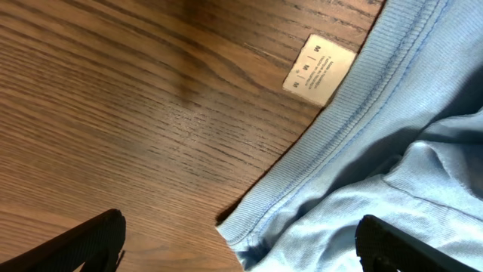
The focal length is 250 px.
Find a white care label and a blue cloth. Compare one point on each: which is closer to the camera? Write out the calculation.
White care label: at (324, 60), depth ≈ 10.6 cm
Blue cloth: at (385, 159), depth ≈ 13.4 cm
Comparison: 10.6 < 13.4
Answer: white care label
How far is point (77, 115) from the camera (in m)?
0.128
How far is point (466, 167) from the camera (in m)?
0.119
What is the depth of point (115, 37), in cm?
10.5
